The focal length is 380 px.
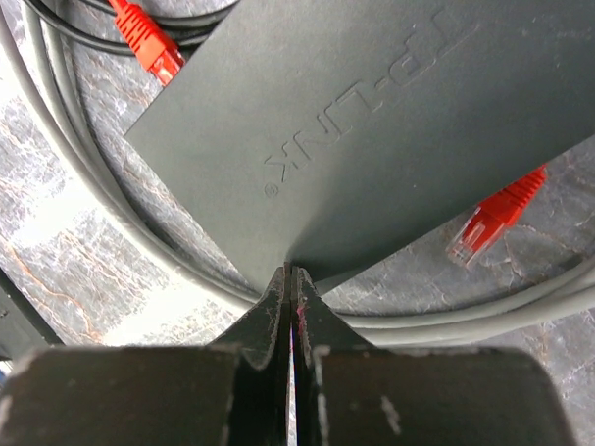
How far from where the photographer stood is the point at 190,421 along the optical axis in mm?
31

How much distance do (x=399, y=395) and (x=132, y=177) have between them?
0.183 metres

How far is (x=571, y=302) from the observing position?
0.462 feet

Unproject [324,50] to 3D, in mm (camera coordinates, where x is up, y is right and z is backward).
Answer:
(55, 9, -121)

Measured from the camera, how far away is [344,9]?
0.116 meters

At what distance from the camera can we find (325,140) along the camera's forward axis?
13.1 cm

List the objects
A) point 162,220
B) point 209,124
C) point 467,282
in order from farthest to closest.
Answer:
point 162,220, point 467,282, point 209,124

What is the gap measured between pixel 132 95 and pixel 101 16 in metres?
0.034

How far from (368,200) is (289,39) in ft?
0.193

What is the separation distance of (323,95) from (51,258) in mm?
188

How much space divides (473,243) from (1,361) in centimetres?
30.2

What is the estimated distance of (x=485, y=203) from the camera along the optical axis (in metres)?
0.142

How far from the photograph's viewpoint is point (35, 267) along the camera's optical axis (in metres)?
0.225

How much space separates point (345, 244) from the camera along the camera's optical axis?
0.142 m

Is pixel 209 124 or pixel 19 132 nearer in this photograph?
pixel 209 124

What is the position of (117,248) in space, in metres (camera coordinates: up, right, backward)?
(-0.014, -0.097, -0.205)

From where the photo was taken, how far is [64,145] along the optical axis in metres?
0.148

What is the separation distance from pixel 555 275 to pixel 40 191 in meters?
0.251

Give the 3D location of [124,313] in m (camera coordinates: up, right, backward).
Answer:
(-0.052, -0.099, -0.220)

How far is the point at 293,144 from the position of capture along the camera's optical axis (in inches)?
5.28

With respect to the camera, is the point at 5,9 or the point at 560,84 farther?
the point at 5,9

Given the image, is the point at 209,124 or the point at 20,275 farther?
the point at 20,275

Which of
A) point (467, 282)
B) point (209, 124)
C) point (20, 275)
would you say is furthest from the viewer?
point (20, 275)
